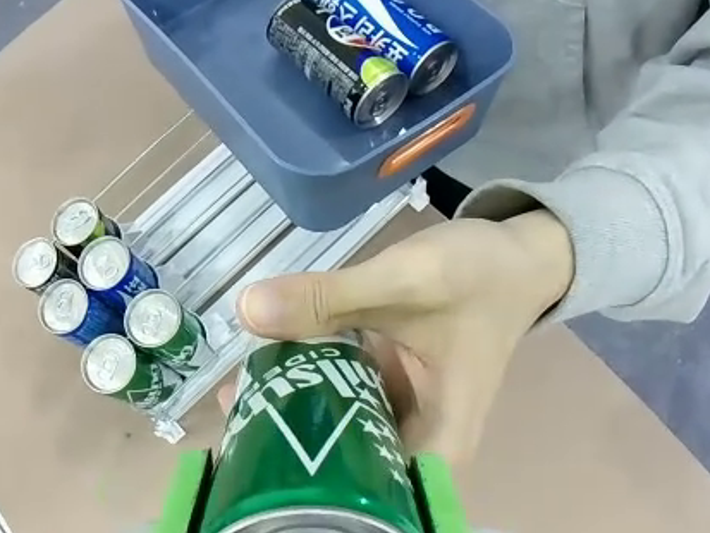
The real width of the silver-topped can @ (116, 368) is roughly 44 millimeters.
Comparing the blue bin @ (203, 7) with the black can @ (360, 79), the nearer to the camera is the black can.
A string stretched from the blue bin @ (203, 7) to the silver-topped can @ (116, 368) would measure 322 millimeters.
